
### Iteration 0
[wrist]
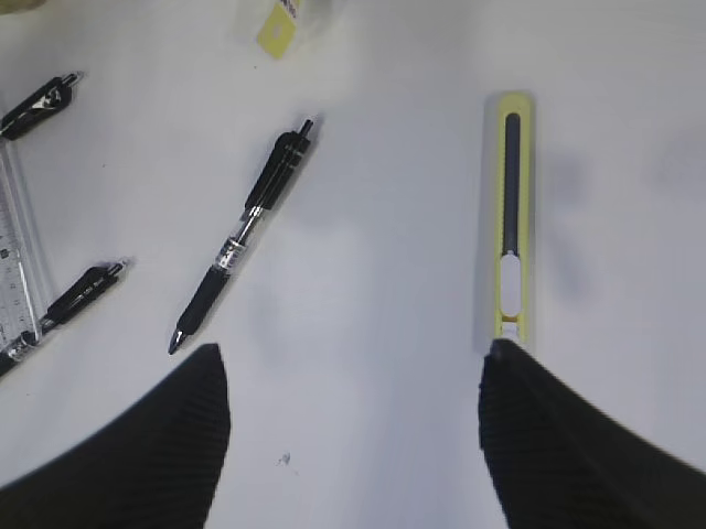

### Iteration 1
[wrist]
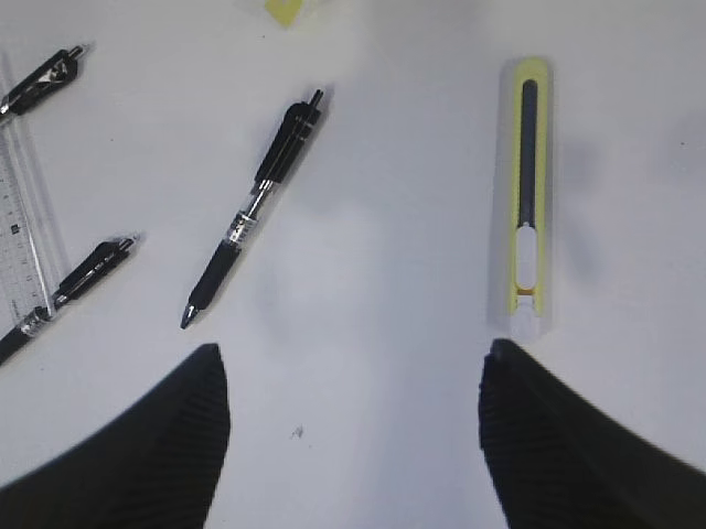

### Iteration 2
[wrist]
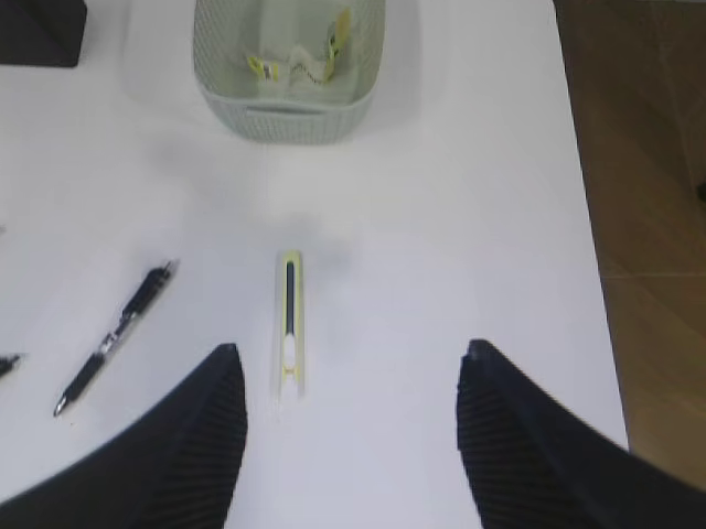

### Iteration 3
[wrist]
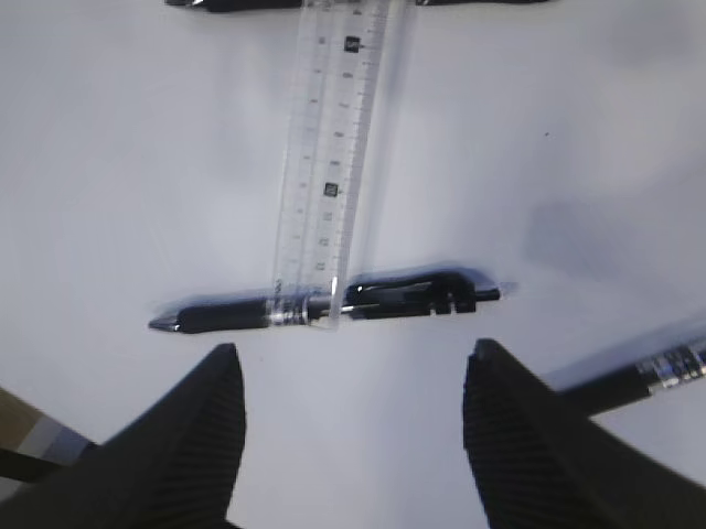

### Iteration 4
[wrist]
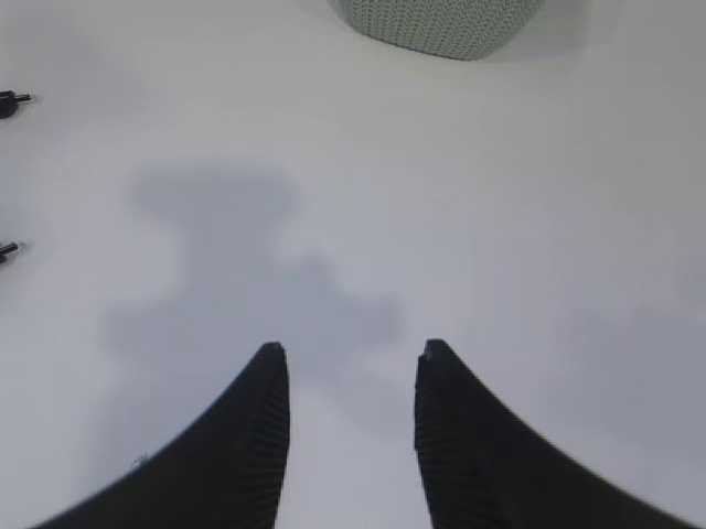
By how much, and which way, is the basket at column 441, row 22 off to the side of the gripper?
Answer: Right: 65 millimetres
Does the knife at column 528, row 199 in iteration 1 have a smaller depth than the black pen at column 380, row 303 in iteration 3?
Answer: No
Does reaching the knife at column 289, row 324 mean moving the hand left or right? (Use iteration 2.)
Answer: Left
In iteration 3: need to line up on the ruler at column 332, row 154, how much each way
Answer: Left: 5 millimetres, up: 19 millimetres
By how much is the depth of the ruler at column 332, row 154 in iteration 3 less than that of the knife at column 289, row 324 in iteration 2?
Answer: 241 millimetres
